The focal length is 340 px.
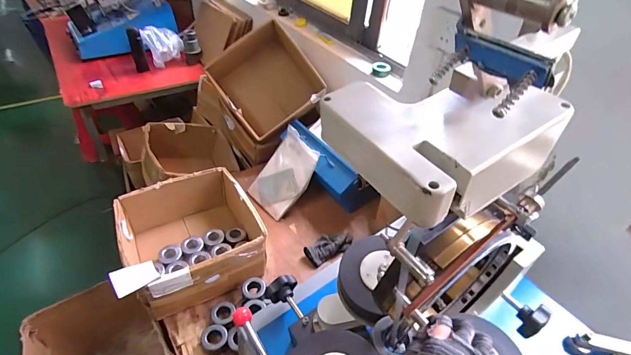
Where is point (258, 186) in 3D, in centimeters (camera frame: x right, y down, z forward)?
(-20.2, 3.2, 121.7)

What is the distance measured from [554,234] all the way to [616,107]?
31.5 centimetres

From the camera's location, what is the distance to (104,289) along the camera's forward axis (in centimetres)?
92.3

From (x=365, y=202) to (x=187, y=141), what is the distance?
0.854 metres

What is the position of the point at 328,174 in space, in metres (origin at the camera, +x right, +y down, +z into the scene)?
(0.042, -0.010, 1.118)

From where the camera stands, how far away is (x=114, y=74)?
168.0 centimetres

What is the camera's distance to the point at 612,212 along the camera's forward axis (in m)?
0.726

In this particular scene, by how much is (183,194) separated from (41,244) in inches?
55.84

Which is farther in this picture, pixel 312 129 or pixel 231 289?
pixel 312 129

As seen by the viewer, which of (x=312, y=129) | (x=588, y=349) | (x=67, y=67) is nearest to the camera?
(x=588, y=349)

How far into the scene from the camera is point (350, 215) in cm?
118.4

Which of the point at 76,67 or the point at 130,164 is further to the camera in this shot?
the point at 76,67

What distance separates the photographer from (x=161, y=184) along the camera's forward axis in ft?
3.229

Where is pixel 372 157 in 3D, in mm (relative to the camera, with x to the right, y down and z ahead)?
(37, -13, 221)

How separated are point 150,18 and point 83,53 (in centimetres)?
39.5

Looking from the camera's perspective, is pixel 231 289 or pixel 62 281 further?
pixel 62 281

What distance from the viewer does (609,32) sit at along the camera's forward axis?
2.043 feet

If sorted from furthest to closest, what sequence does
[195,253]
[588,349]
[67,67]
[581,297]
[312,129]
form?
[67,67] → [312,129] → [195,253] → [581,297] → [588,349]

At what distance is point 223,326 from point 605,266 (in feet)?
2.885

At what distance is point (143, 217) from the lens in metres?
1.023

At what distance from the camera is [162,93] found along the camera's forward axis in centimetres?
167.3

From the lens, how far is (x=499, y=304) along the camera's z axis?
0.703m

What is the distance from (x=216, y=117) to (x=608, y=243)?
159.9cm
